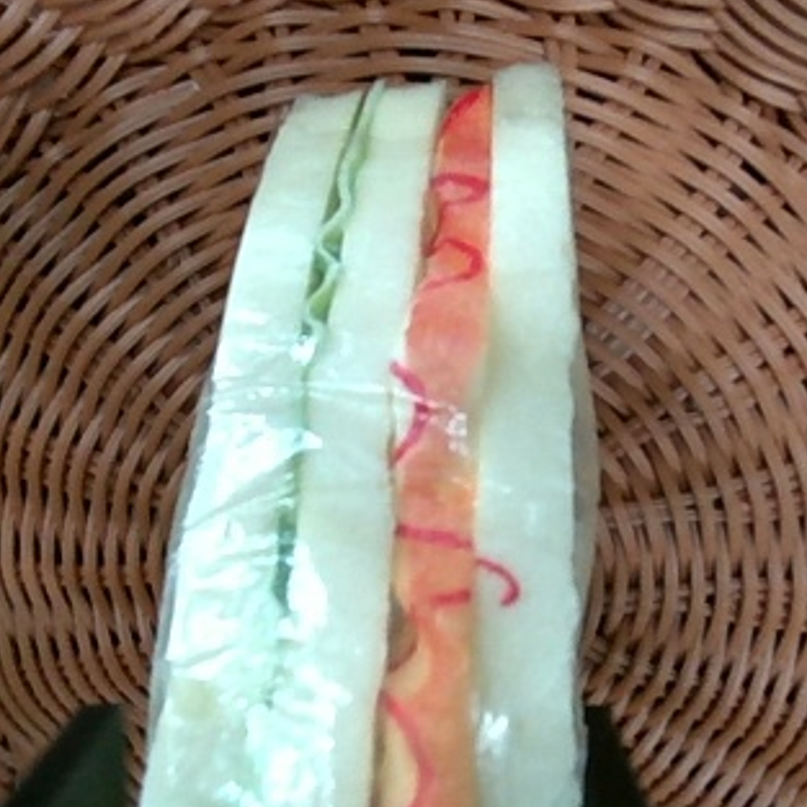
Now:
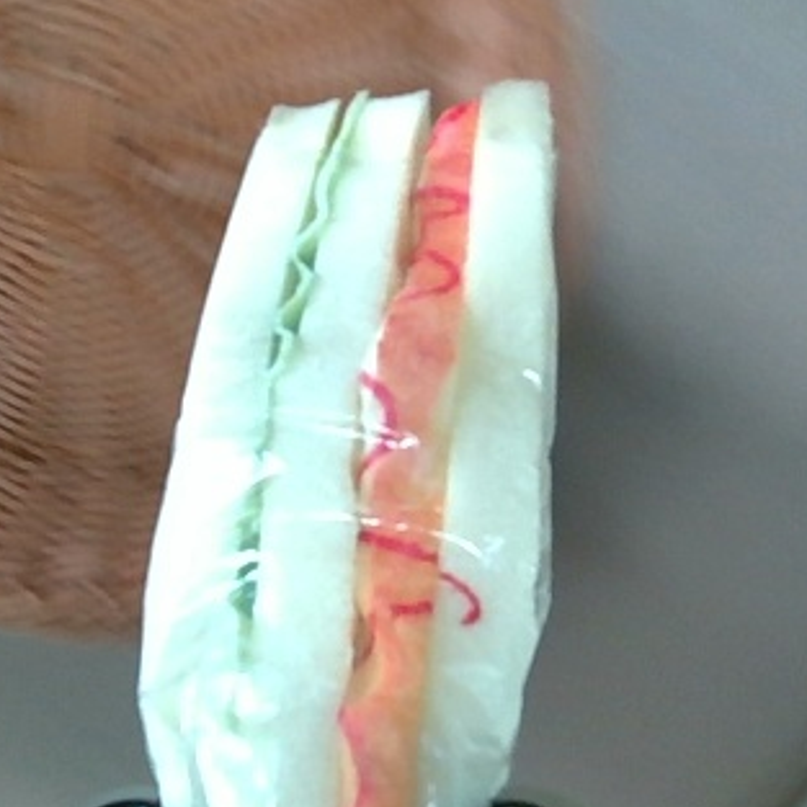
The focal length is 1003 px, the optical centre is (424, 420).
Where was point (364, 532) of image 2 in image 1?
moved
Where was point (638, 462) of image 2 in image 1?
out of view
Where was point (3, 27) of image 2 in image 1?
hidden
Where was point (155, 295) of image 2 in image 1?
hidden
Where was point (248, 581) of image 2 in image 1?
moved
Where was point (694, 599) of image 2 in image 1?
out of view
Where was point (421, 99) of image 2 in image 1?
moved
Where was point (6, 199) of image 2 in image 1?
hidden
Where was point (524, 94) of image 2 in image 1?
moved
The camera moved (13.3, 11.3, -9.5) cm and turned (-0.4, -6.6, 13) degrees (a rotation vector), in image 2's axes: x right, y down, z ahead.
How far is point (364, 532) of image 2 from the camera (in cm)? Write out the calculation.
Same point in image 1: it moved, so can't triangulate
Depth ≈ 11.9 cm
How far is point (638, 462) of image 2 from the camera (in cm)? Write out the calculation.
Same point in image 1: out of view, so can't triangulate
Depth ≈ 31.8 cm
